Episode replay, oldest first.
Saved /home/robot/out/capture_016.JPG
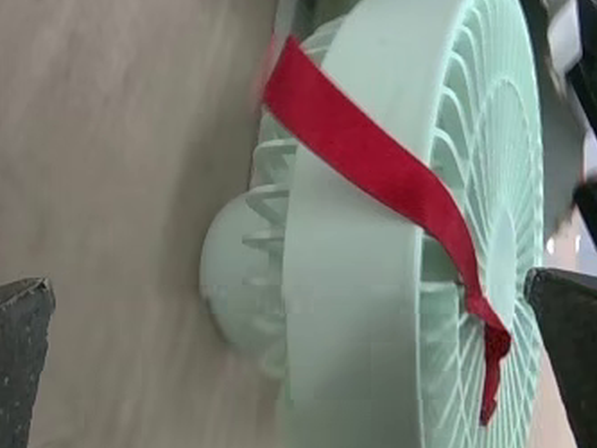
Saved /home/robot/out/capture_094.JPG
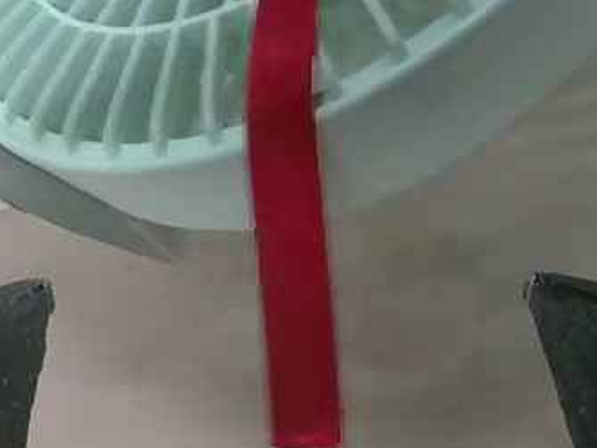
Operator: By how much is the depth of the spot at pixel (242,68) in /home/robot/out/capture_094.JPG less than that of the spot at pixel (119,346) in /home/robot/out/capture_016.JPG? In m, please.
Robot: 0.058 m
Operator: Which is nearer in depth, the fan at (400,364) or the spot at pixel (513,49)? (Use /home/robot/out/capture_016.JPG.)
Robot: the fan at (400,364)
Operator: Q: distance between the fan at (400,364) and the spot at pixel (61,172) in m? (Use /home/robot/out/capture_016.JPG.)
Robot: 0.079 m
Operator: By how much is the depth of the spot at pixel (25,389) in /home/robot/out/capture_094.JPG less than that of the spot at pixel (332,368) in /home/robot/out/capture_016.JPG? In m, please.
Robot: 0.032 m
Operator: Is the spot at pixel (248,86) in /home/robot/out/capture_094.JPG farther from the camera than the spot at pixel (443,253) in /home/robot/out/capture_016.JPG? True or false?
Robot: false
